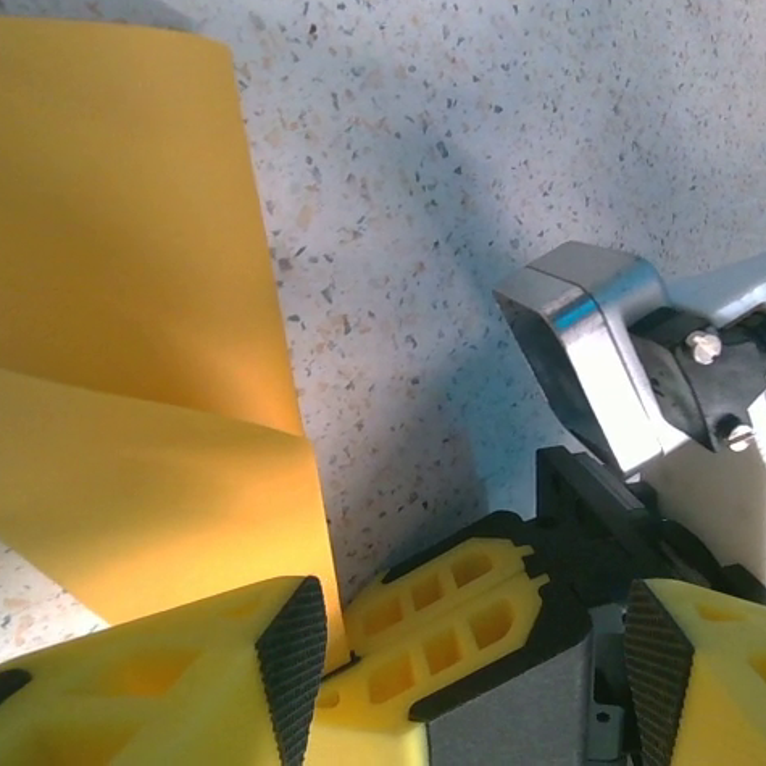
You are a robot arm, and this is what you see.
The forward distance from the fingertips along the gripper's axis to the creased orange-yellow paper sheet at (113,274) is 3.2 cm.
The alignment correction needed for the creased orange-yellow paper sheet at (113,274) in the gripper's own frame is 6.1 cm left and 4.1 cm up.
